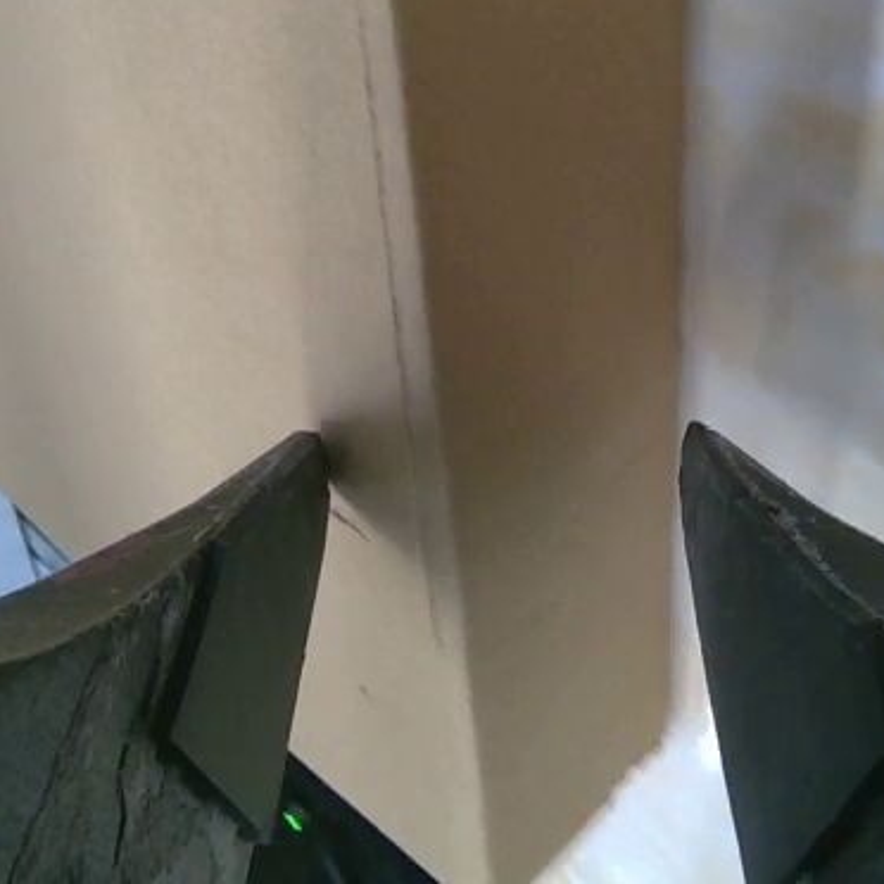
> Tell the distance of the fingers tips to the box at (241, 160). Give it in inches.
2.3 in, roughly.
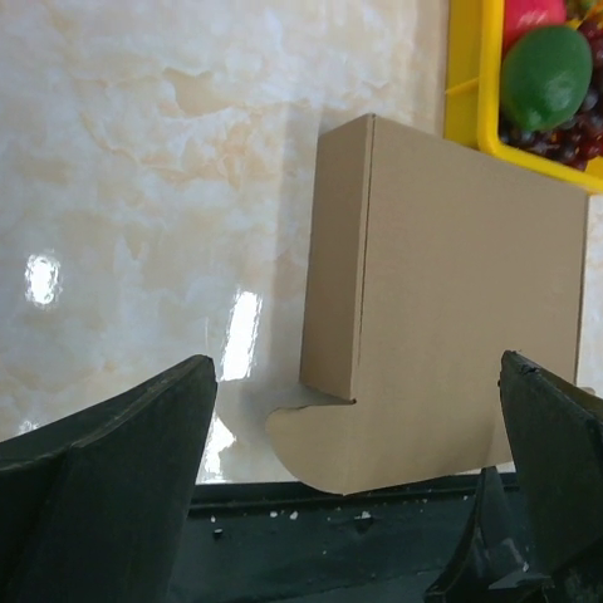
> Tell the distance of the fingers tips to the box at (447, 251). Give it in inches.
8.5 in, roughly.
